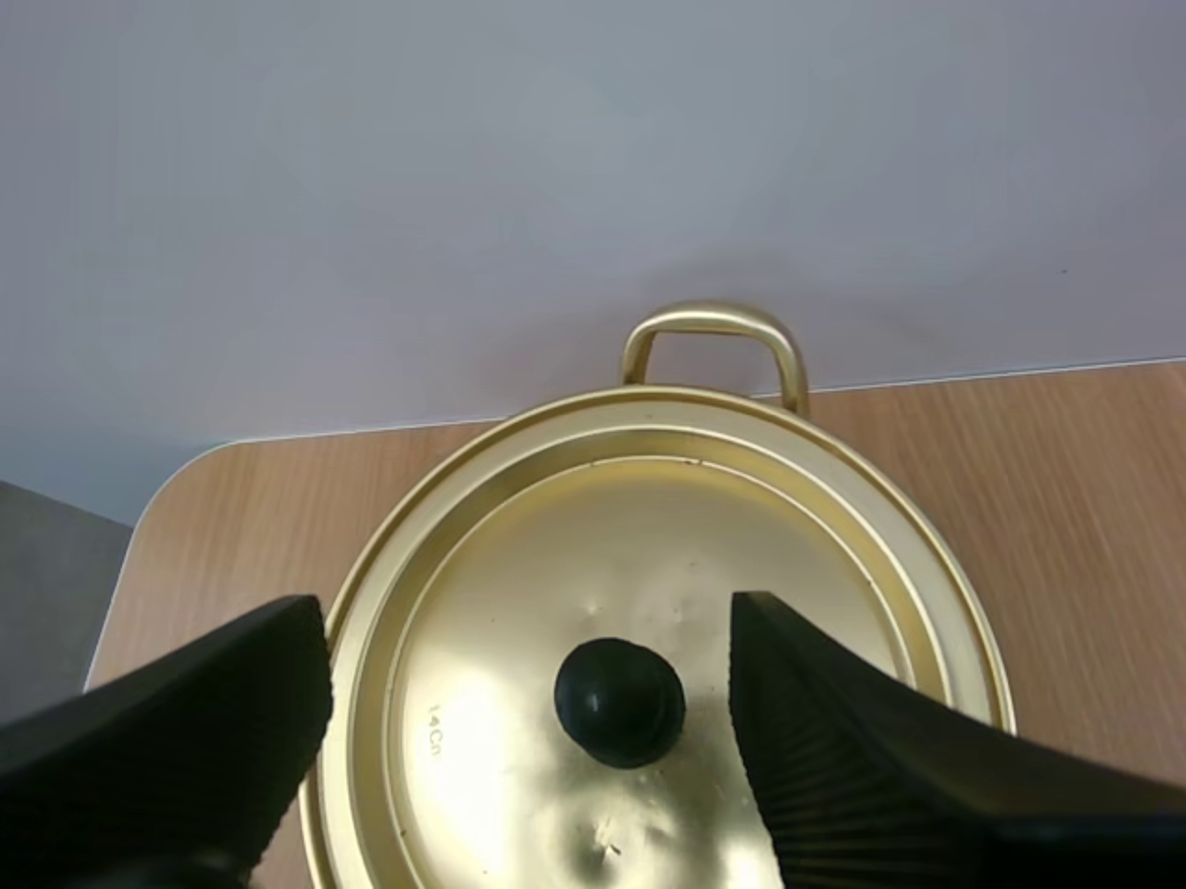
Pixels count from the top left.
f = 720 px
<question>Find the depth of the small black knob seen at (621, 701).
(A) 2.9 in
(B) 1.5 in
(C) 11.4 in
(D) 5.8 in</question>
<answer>D</answer>
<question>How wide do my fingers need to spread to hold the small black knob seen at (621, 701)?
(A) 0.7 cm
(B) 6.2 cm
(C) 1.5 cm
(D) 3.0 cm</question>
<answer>D</answer>
